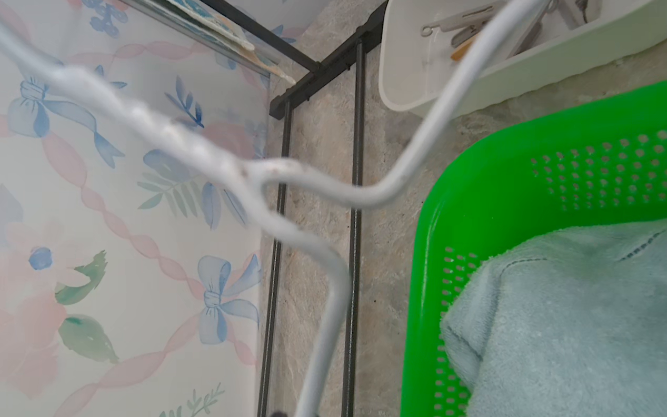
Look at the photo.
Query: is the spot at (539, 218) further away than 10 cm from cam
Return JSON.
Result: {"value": true}
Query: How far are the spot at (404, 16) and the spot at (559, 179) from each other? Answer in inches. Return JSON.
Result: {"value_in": 10.0}
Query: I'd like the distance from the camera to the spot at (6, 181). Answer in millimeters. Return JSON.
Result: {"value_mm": 459}
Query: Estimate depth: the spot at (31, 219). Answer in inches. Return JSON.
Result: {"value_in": 18.3}
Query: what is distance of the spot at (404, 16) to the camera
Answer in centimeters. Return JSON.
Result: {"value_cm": 40.6}
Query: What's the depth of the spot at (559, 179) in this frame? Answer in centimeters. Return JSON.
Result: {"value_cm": 24.0}
